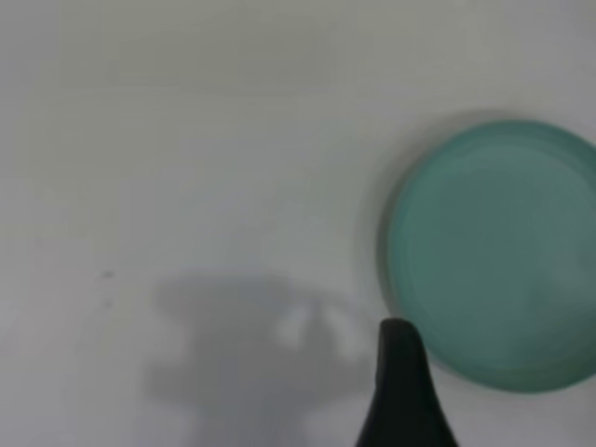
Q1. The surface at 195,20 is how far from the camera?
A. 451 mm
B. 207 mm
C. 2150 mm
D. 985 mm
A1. A

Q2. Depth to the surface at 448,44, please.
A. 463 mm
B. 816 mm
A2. A

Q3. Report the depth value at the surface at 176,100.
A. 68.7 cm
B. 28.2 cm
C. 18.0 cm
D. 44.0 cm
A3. D

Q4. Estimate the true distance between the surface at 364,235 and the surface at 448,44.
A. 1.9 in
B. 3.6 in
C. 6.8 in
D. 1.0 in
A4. C

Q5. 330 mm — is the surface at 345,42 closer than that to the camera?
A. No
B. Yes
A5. A

